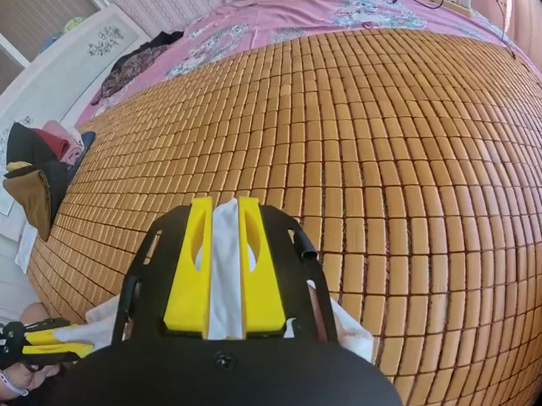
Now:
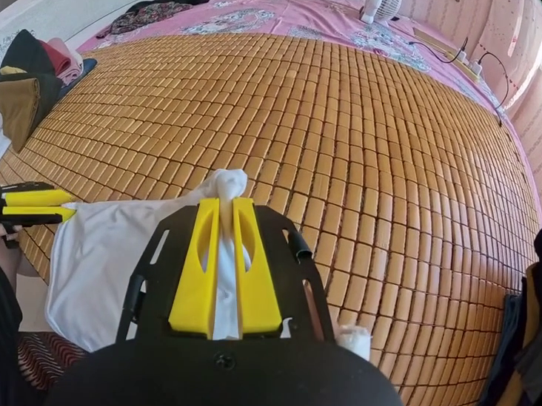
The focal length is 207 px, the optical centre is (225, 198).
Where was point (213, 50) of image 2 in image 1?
[198, 89]
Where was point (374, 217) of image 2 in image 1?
[426, 253]
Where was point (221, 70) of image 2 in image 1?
[211, 111]
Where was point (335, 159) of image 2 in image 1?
[365, 188]
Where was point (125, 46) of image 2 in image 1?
[117, 108]
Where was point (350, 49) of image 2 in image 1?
[338, 34]
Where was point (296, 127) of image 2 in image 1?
[309, 159]
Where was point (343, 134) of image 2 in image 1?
[366, 150]
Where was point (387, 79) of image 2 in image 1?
[391, 54]
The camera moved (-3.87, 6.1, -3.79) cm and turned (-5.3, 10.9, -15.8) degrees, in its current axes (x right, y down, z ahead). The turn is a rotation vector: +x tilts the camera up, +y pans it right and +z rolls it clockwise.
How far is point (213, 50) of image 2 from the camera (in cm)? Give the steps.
Same point in image 1: (198, 89)
Lens distortion: too large to triangulate
Estimated depth ≈ 47.6 cm
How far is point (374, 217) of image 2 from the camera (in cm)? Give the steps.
Same point in image 1: (426, 253)
Lens distortion: too large to triangulate
Estimated depth ≈ 21.5 cm
